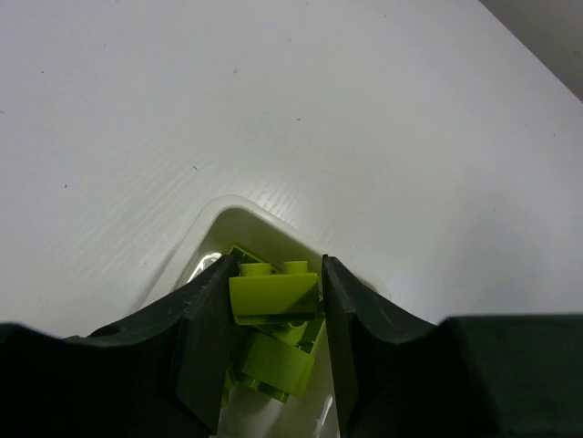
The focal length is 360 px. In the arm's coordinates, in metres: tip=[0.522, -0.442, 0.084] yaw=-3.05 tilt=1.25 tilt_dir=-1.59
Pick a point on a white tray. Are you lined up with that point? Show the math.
White tray: at (230, 221)
Spot straight below the gripper: (278, 263)
Gap right in the image ≈ -0.020 m
Gap up in the image ≈ 0.021 m
Image right, in the arm's axes = (cos(yaw), sin(yaw)) = (cos(-3.05), sin(-3.05)) = (-0.996, -0.091)
Image up, in the arm's axes = (-sin(yaw), cos(yaw)) = (0.091, -0.996)
Move = gap right · image right + gap up · image up = -0.020 · (-0.996, -0.091) + 0.021 · (0.091, -0.996) = (0.022, -0.019) m
Target = tip + move = (0.522, -0.442) + (0.022, -0.019) = (0.544, -0.461) m
Length of the move = √(0.022² + (-0.019)²) = 0.029 m
Lined up (within 0.02 m)? 0.029 ≥ 0.02, so no
